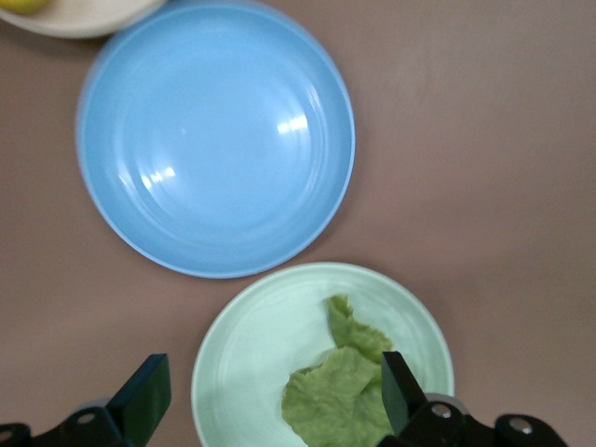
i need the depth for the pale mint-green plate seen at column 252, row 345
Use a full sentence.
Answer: The pale mint-green plate seen at column 252, row 345 is at a depth of 0.261 m.
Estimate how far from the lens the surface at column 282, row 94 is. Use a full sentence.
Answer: The camera sees the surface at column 282, row 94 at a depth of 0.262 m.
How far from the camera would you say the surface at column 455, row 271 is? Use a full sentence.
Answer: Looking through the camera, the surface at column 455, row 271 is about 0.270 m away.
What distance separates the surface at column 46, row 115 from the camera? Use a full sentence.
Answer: Measured from the camera, the surface at column 46, row 115 is 0.259 m away.
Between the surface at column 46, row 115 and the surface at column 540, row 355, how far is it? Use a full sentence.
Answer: The 3D distance between the surface at column 540, row 355 and the surface at column 46, row 115 comes to 0.411 m.
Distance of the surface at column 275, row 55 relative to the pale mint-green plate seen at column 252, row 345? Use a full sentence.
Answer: As the crow flies, the pale mint-green plate seen at column 252, row 345 to the surface at column 275, row 55 is 0.210 m.
